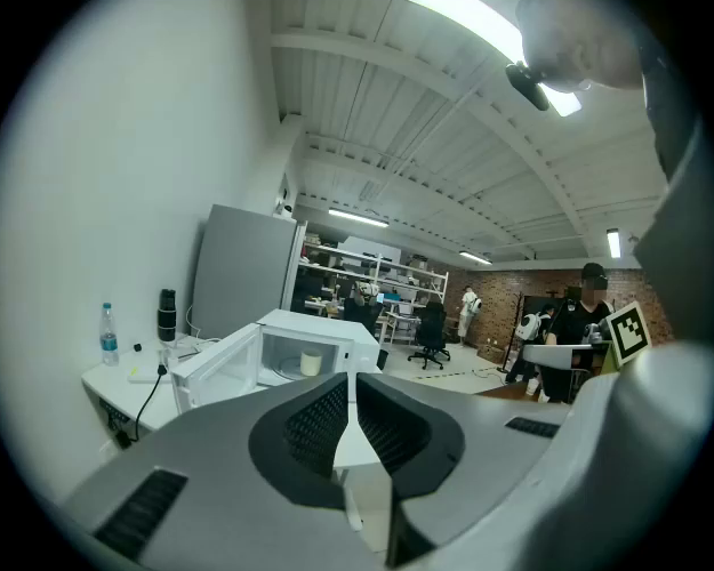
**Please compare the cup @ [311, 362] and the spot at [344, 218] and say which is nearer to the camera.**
The cup @ [311, 362]

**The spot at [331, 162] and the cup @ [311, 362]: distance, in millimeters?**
2431 mm

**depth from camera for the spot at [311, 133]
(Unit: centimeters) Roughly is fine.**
167 cm

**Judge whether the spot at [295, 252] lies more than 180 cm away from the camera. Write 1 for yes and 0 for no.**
0

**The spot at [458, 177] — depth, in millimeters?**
1929 mm

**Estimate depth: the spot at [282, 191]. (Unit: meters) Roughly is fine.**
1.57 m

